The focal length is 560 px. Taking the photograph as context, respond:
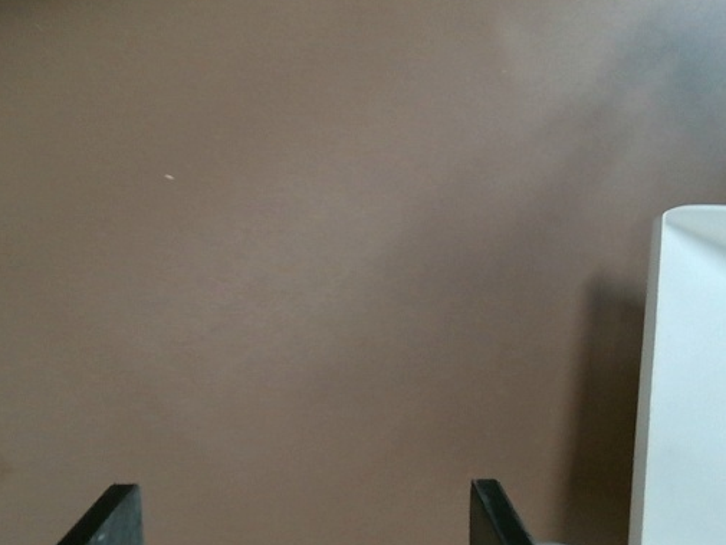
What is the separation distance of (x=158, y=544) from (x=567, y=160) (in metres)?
0.46

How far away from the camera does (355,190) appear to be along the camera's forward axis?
442 millimetres

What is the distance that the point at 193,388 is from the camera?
359mm

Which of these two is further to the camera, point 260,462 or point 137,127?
point 137,127

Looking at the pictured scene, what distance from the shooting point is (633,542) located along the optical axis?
34.8cm

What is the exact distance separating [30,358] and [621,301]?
464 millimetres

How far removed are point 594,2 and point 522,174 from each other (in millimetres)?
249

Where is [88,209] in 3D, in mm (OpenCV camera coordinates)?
(-185, -43, 369)

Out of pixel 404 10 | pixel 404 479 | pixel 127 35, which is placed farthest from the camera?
pixel 404 10

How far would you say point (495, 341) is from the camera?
1.457 feet

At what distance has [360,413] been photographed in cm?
39.1

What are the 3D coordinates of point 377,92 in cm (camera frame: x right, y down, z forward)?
(1.2, -15.2, 47.6)

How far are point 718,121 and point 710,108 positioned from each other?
1.6cm

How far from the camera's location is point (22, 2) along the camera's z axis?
395mm

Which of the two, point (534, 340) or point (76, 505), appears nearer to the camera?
point (76, 505)

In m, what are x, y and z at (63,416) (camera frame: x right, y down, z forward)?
(-0.182, 0.088, 0.329)

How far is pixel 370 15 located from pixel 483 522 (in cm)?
46.7

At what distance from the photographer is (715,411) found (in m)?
0.41

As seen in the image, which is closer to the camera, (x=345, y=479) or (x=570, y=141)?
(x=345, y=479)

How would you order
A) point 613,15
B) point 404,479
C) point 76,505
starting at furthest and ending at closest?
point 613,15 > point 404,479 > point 76,505

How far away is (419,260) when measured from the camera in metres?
0.44

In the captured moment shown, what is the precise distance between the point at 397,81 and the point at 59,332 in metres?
0.33

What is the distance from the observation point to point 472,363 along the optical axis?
432 millimetres
